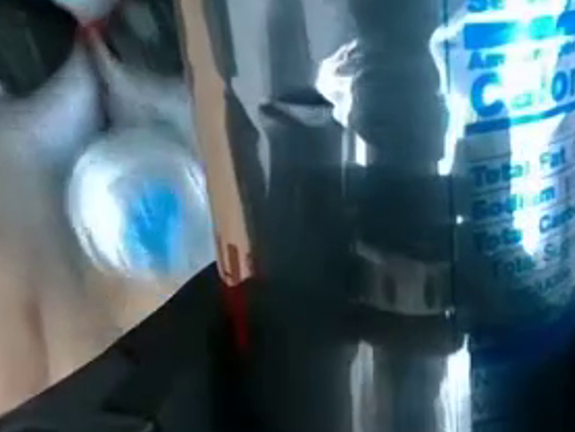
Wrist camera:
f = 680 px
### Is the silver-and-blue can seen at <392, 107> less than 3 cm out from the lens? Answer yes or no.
no

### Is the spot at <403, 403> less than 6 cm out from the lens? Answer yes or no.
no

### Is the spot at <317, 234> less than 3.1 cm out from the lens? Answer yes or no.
no

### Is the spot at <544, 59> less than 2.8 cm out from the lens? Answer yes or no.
no

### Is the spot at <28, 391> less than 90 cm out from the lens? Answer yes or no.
yes

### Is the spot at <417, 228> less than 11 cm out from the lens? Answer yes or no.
yes

